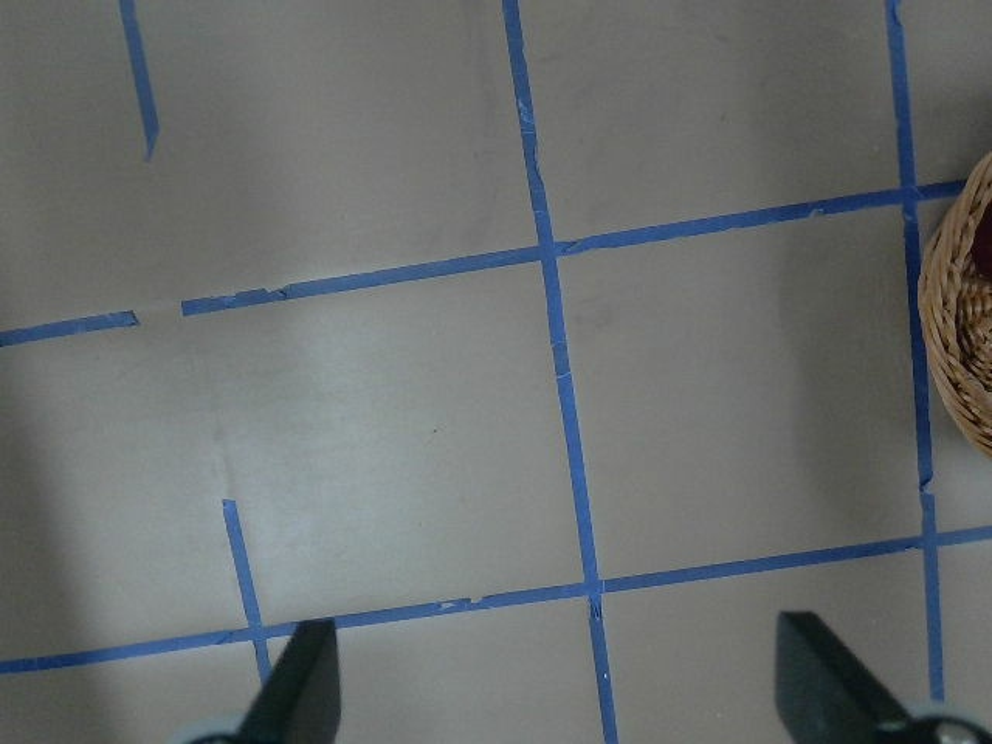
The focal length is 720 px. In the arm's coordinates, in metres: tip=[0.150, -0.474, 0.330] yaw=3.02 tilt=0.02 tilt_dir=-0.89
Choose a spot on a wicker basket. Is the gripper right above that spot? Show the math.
Wicker basket: at (958, 380)
Where the gripper would land: (529, 414)
Gap right in the picture ≈ 0.248 m
Gap up in the picture ≈ 0.024 m
Picture right, in the arm's axes = (cos(yaw), sin(yaw)) = (cos(3.02), sin(3.02)) = (-0.993, 0.121)
Picture up, in the arm's axes = (-sin(yaw), cos(yaw)) = (-0.121, -0.993)
Move = gap right · picture right + gap up · picture up = 0.248 · (-0.993, 0.121) + 0.024 · (-0.121, -0.993) = (-0.249, 0.006) m
New position = tip + move = (0.150, -0.474) + (-0.249, 0.006) = (-0.099, -0.468) m
Length of the move = √((-0.249)² + 0.006²) = 0.249 m
Lined up (within 0.02 m)? 0.249 ≥ 0.02, so no
